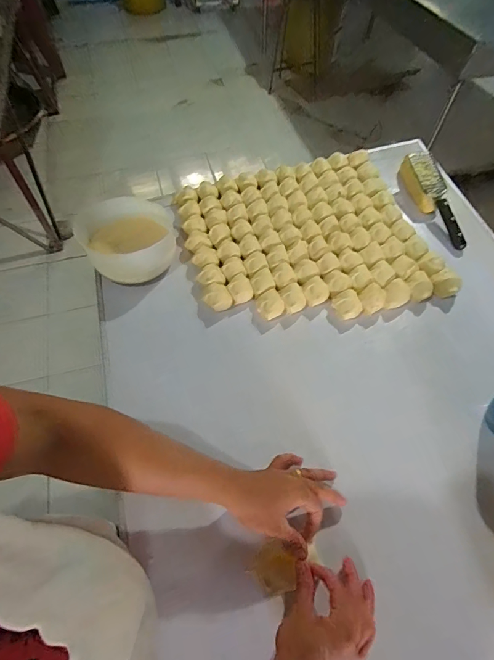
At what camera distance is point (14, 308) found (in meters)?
1.74

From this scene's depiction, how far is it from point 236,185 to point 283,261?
0.23 meters

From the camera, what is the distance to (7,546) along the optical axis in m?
0.26

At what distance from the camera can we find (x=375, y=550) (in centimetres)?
54.8

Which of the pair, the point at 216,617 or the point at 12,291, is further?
the point at 12,291

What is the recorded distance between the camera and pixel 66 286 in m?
1.78

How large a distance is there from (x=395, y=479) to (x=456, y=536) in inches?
4.09

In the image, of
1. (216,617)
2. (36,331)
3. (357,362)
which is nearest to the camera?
(216,617)

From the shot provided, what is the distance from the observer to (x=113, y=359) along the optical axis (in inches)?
26.80

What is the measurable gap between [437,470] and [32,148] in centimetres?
256.0

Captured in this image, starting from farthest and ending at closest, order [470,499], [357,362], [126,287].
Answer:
[126,287] > [357,362] > [470,499]

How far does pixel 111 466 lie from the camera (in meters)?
0.40

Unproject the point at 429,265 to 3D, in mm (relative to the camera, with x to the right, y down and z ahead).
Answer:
(340, -120, 696)

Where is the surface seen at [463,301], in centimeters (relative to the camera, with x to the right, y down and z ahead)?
(41.1, -5.4, 71.1)

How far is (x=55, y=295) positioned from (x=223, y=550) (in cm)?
159.6

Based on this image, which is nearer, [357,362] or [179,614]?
[179,614]

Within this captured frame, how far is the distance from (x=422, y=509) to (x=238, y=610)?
0.30 metres

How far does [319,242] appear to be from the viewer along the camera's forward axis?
72.9 cm

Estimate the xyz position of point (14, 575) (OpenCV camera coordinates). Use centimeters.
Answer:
(-15.7, 16.5, 25.3)

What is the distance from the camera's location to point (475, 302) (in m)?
0.71

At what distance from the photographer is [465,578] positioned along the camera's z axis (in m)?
0.50

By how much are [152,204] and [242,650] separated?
70.0cm

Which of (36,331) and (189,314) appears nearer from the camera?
(189,314)
